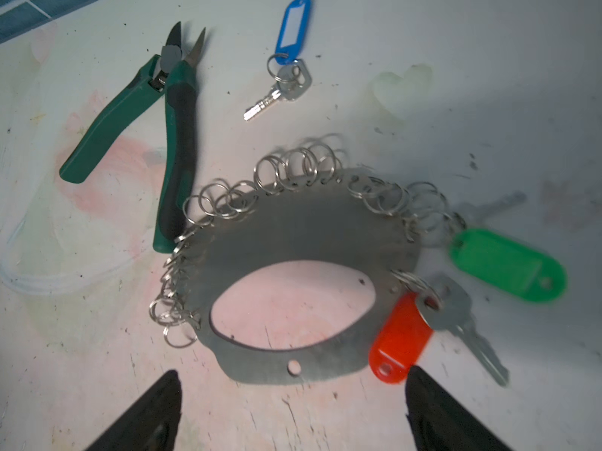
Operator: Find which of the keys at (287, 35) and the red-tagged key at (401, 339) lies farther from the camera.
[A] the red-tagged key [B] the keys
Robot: B
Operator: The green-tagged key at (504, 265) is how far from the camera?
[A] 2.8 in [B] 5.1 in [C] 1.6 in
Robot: B
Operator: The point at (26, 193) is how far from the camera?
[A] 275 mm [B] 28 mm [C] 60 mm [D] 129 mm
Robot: A
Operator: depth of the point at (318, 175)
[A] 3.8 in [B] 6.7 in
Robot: B
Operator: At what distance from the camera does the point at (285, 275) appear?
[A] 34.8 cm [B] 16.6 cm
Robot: B
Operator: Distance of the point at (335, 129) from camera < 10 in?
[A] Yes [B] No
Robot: A
